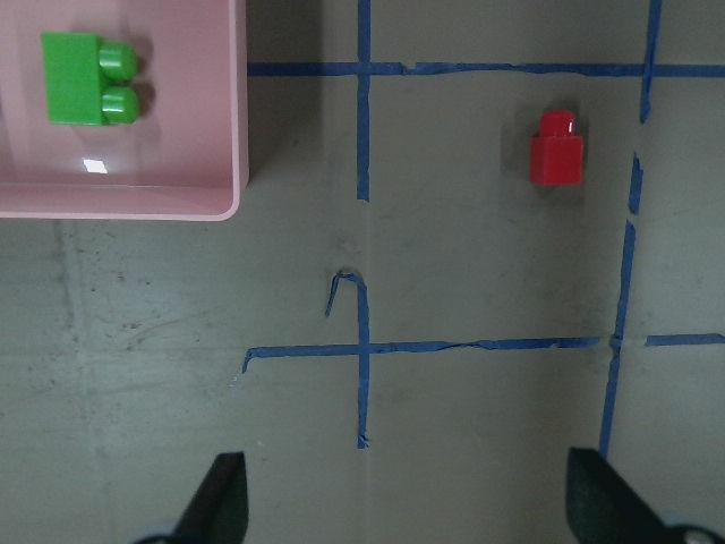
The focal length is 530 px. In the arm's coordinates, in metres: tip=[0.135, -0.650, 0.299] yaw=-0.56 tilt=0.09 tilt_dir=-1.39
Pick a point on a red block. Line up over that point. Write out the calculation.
Red block: pixel (557, 150)
Where the gripper would land: (357, 277)
Offset right in the picture ≈ 0.159 m
Offset up in the picture ≈ 0.103 m
Picture right, in the arm's axes = (cos(yaw), sin(yaw)) = (cos(-0.56), sin(-0.56)) = (0.847, -0.531)
Picture up, in the arm's axes = (-sin(yaw), cos(yaw)) = (0.531, 0.847)
Move = offset right * picture right + offset up * picture up = 0.159 * (0.847, -0.531) + 0.103 * (0.531, 0.847) = (0.189, 0.003) m
New position = tip + move = (0.135, -0.650) + (0.189, 0.003) = (0.324, -0.647) m
Length of the move = sqrt(0.189^2 + 0.003^2) = 0.189 m
Already lined up (within 0.02 m)? 0.189 >= 0.02, so no
